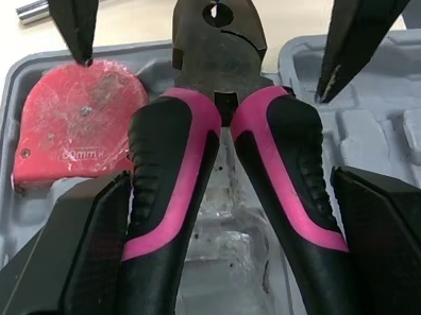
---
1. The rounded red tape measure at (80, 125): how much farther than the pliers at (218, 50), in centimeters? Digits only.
5.2
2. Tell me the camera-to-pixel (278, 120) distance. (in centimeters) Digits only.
9.9
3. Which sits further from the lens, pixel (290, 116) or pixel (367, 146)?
pixel (367, 146)
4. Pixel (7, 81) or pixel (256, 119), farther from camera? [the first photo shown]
pixel (7, 81)
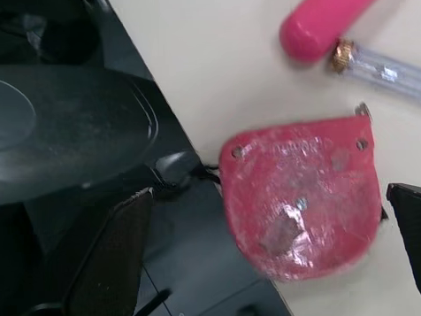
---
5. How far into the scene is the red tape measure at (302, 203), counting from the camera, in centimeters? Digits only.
12.2
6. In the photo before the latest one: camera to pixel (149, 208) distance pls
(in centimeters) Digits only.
8.5
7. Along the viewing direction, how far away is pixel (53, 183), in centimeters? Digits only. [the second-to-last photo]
17.9
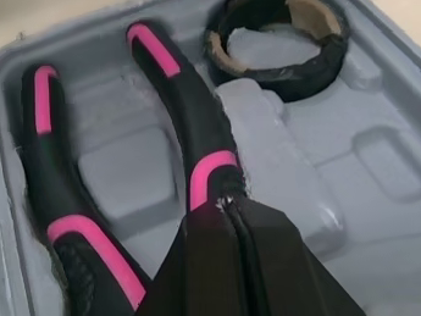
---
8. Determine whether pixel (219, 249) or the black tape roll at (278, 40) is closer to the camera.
pixel (219, 249)
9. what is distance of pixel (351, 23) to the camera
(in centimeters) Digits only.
14.8
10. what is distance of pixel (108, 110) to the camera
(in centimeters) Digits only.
14.4
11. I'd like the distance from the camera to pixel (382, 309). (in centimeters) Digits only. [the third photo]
9.8
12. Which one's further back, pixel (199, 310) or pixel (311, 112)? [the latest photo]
pixel (311, 112)
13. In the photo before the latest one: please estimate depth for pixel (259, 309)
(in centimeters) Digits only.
85.3
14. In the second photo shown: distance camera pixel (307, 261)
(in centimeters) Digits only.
12.1
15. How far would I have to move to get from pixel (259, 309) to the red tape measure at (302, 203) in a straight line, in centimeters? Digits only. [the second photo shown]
82.1
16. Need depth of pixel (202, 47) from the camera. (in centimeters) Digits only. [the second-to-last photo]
14.6
